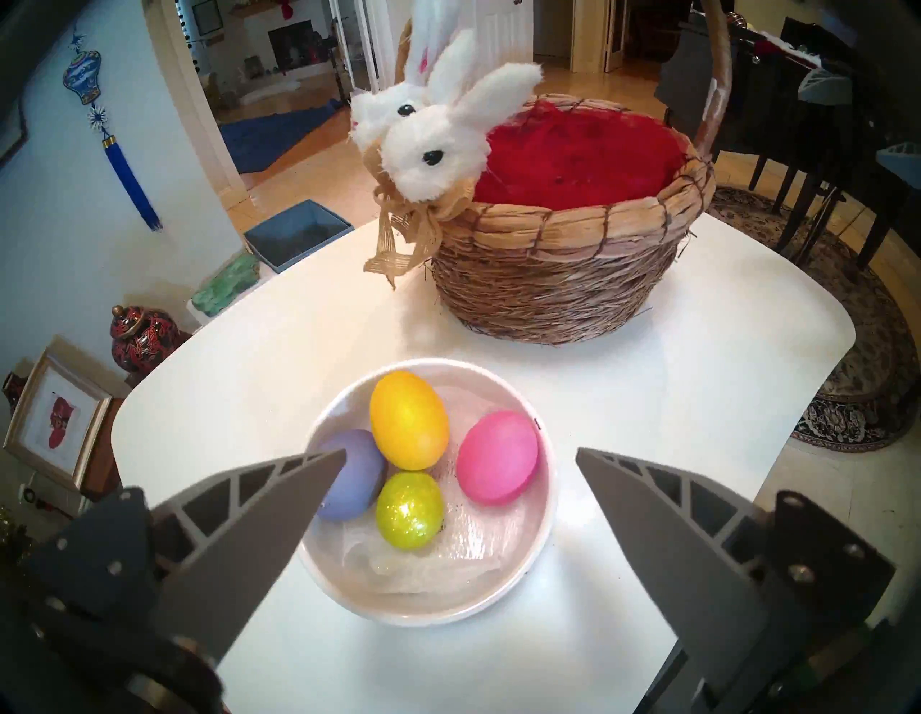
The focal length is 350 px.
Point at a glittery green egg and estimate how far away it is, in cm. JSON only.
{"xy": [409, 519], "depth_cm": 16.1}
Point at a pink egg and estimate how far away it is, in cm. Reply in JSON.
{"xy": [498, 456], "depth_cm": 17.3}
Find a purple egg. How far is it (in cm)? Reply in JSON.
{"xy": [356, 473], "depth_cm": 16.9}
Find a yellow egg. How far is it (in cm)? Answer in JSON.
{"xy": [409, 420], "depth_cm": 17.5}
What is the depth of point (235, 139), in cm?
316.5
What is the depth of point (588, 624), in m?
0.166
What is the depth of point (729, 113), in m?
0.841
